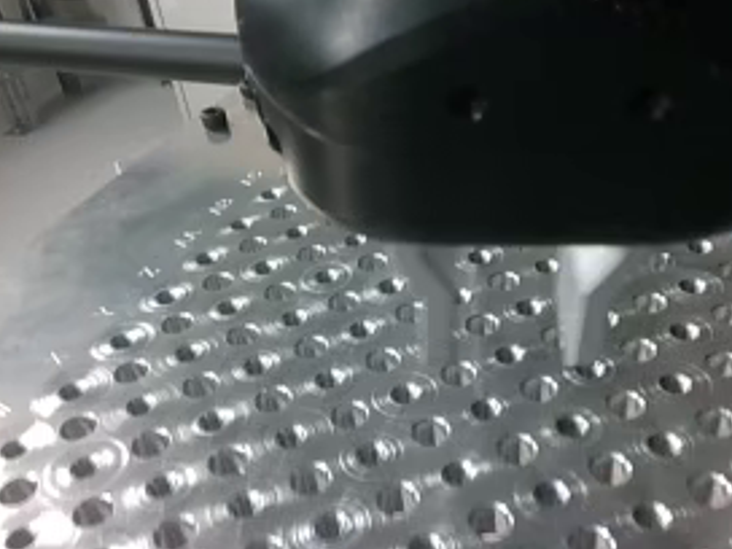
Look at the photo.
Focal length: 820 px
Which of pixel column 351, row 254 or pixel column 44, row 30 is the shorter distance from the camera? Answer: Pixel column 351, row 254
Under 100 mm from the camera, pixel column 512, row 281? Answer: No
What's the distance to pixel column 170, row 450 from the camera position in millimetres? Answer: Around 188 mm
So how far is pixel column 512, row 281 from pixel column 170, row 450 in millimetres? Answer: Around 99 mm
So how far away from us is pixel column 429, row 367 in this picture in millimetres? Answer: Around 200 mm
